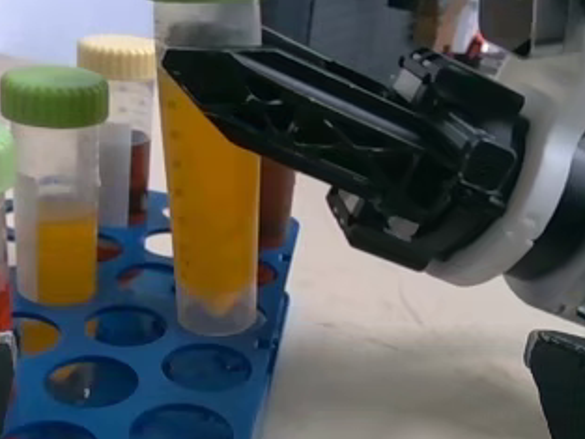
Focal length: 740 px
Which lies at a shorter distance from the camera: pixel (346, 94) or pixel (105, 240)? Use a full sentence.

From the camera's viewpoint, the closer of pixel (346, 94) and pixel (105, 240) is pixel (346, 94).

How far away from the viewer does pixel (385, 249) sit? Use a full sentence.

Relative to the camera, pixel (385, 249) sits at a depth of 0.231 meters.

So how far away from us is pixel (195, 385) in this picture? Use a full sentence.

The photo places pixel (195, 385) at a depth of 0.223 meters.

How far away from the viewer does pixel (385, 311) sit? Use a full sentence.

The estimated depth of pixel (385, 311) from the camera is 0.364 meters.

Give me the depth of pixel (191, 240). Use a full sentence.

Along the camera's viewing axis, pixel (191, 240) is 0.231 meters out.

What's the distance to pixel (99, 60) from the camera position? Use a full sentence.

The camera is separated from pixel (99, 60) by 0.282 meters.

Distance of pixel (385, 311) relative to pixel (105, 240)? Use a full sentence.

Between pixel (105, 240) and pixel (385, 311), the distance is 0.142 meters.

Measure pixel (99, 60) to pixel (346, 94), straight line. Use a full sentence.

The direct distance between pixel (99, 60) and pixel (346, 94) works out to 0.118 meters.

